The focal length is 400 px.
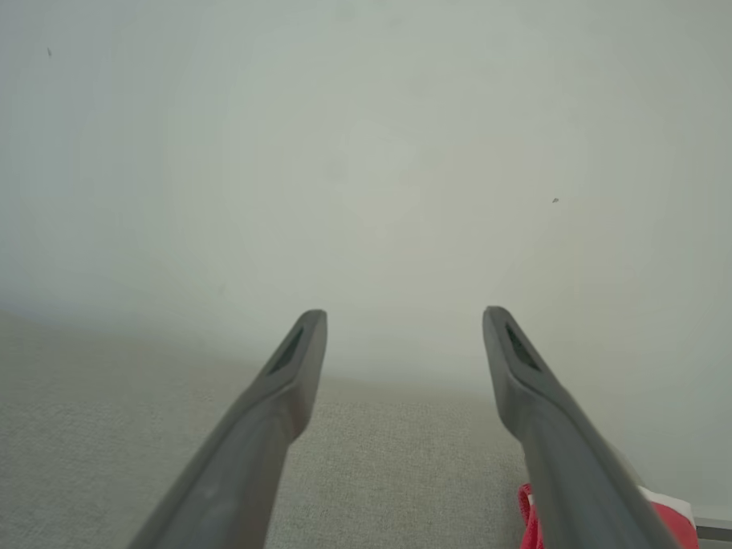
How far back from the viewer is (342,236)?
493mm

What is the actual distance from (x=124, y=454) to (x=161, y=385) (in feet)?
0.27

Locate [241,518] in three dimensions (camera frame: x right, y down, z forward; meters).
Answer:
(-0.019, 0.038, 0.060)

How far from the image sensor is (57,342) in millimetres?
408

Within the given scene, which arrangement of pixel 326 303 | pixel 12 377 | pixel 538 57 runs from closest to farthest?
pixel 12 377
pixel 538 57
pixel 326 303

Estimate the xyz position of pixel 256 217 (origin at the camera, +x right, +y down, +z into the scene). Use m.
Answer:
(-0.130, -0.067, 0.502)

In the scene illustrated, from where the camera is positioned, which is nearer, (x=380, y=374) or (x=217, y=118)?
(x=217, y=118)

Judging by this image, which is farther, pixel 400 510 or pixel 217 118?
pixel 217 118

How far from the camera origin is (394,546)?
0.781 feet

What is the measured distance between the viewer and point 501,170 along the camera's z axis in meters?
0.45

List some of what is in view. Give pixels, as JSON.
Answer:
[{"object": "garment", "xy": [531, 537]}]

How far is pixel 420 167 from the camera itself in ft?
1.50

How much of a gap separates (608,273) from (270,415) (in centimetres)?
49.8

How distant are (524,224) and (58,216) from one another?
1.883 feet

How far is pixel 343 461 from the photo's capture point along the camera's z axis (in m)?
0.30

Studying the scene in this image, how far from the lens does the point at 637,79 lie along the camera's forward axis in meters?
0.40

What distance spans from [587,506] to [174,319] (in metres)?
0.58

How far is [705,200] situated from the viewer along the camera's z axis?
16.50 inches
